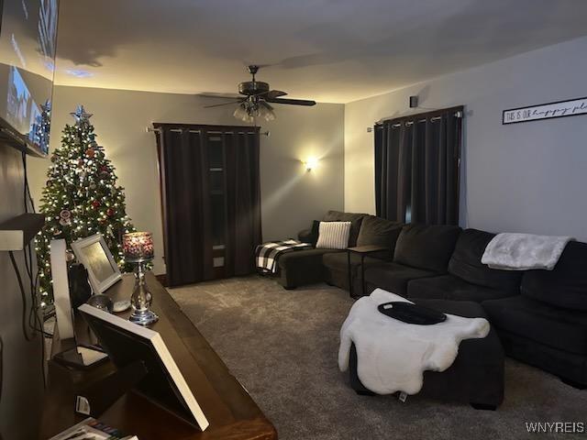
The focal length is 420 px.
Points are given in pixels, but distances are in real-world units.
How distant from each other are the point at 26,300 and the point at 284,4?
2112 millimetres

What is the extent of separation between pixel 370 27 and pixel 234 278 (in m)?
3.81

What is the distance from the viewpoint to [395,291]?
4227 millimetres

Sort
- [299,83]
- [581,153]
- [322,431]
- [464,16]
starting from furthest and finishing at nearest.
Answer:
[299,83]
[581,153]
[464,16]
[322,431]

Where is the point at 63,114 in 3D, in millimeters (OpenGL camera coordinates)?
(-2650, 1222, -4812)

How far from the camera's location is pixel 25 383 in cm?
133

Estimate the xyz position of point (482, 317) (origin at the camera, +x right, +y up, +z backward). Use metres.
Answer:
(1.31, -0.68, -2.88)

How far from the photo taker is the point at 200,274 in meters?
5.59

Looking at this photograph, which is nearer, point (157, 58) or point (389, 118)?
point (157, 58)

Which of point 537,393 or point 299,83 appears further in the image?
point 299,83

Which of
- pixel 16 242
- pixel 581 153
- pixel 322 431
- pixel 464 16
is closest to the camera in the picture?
pixel 16 242

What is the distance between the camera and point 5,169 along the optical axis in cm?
133

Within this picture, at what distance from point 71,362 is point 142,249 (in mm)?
698

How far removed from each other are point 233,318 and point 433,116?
3163mm

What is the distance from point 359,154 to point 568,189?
3076 mm

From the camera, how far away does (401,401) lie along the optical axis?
2.62 m

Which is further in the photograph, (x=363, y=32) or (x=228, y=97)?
(x=228, y=97)

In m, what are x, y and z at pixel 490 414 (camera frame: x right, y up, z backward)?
(1.17, -1.16, -2.47)

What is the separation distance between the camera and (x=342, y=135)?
657 centimetres

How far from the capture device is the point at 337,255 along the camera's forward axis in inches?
206

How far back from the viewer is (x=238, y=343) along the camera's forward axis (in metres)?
3.63

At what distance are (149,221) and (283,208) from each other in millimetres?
1947

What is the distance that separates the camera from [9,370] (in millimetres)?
1146
